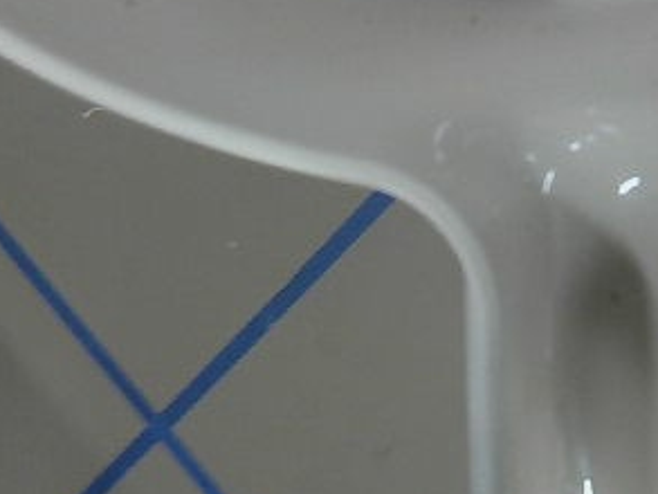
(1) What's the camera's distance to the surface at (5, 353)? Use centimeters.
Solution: 59.8
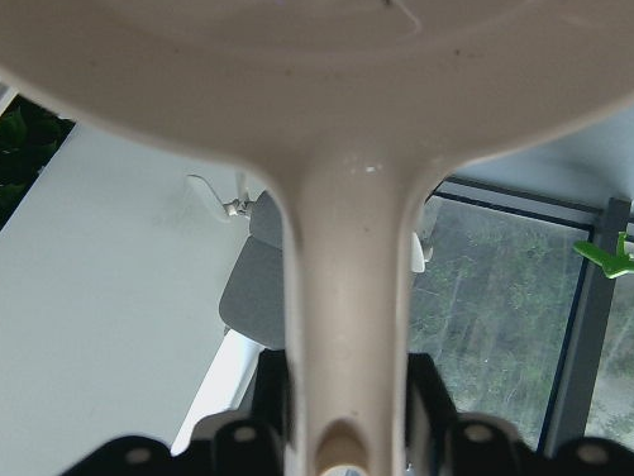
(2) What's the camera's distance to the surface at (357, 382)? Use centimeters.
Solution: 13.9
